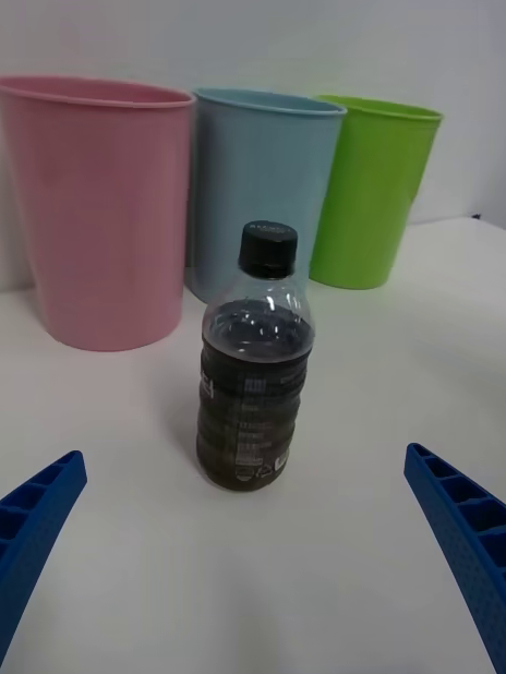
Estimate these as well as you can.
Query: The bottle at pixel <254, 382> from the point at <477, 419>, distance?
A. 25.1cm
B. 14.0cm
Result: A
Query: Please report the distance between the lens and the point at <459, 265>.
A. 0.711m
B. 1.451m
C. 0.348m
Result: A
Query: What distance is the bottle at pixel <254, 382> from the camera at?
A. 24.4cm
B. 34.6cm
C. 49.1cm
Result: A
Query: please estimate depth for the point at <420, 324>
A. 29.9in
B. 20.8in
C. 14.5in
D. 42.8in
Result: B
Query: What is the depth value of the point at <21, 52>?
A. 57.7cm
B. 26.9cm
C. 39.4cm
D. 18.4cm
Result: C
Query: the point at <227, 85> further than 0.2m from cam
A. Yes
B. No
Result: A
